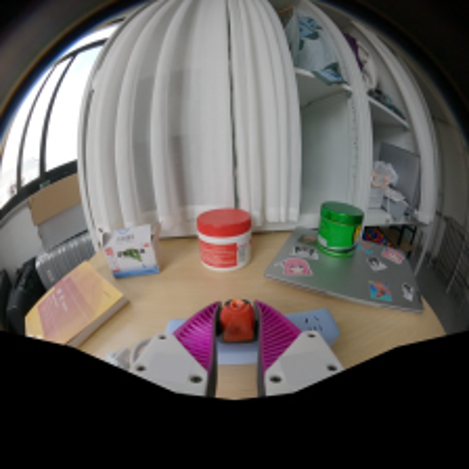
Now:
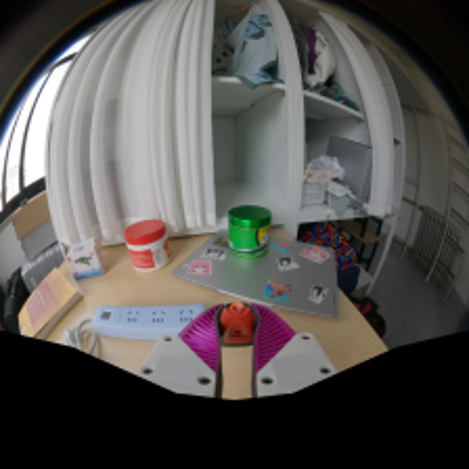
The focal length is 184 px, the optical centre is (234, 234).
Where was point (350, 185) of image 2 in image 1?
[402, 191]
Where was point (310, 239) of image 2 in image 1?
hidden
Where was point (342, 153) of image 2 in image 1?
[395, 160]
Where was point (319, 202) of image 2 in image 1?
[378, 206]
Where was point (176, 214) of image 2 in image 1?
[260, 205]
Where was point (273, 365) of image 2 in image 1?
on the gripper
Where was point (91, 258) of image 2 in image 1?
[143, 251]
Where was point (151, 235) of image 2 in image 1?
[239, 226]
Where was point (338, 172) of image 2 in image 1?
[393, 178]
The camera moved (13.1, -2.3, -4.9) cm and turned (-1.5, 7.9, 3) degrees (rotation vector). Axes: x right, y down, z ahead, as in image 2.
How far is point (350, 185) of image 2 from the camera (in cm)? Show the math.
Same point in image 1: (402, 191)
Lens distortion: too large to triangulate
Depth ≈ 58.4 cm
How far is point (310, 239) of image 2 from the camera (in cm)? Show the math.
Same point in image 1: hidden, so can't triangulate
Depth ≈ 85.8 cm
